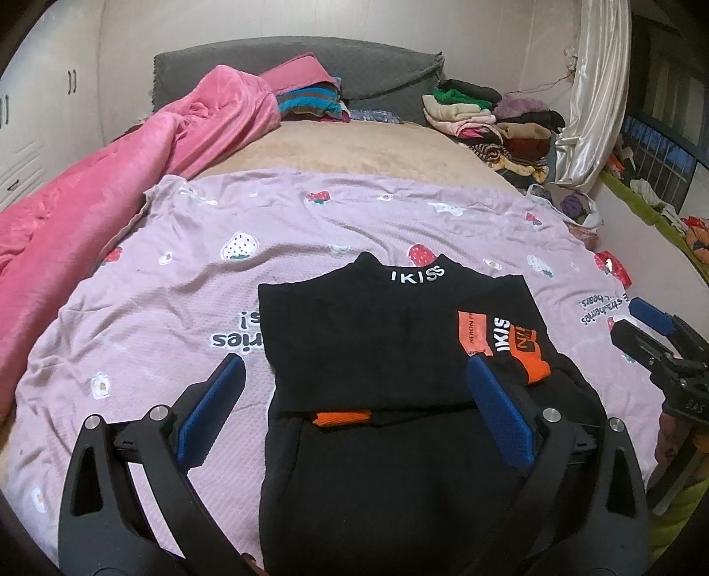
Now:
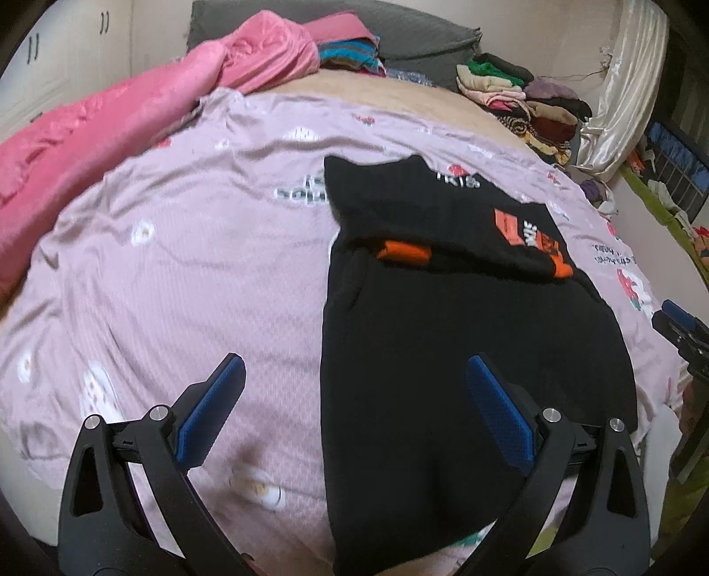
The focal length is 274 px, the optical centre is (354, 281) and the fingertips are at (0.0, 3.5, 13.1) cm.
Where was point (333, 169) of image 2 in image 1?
[267, 306]
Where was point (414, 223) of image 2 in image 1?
[354, 376]
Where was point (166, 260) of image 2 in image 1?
[123, 416]
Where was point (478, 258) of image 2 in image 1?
[432, 406]
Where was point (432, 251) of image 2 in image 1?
[375, 413]
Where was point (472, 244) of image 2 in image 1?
[425, 387]
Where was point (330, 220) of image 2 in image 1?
[267, 372]
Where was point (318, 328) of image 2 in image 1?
[257, 509]
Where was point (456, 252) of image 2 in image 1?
[404, 408]
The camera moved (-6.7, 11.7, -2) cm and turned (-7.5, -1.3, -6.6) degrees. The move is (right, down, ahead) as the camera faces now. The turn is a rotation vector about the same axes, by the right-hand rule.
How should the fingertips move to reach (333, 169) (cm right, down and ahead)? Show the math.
Match in image 1: (267, 306)
Lens distortion: too large to triangulate
Depth by eye ≈ 32.8 cm
Right of the camera ≈ -2.7 cm
Down from the camera ≈ -14.4 cm
Offset = (right, down, depth) - fingertips = (-2.7, -14.4, 32.8) - (0.0, 3.5, 13.1) = (-2.7, -17.9, 19.7) cm
Between the fingers? no
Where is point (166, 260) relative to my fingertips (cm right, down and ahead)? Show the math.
Match in image 1: (123, 416)
Lens distortion: too large to triangulate
Depth by eye ≈ 21.9 cm
Right of the camera ≈ -18.2 cm
Down from the camera ≈ -2.1 cm
Offset = (right, down, depth) - fingertips = (-18.2, -2.1, 21.9) - (0.0, 3.5, 13.1) = (-18.2, -5.6, 8.8) cm
Between the fingers? no
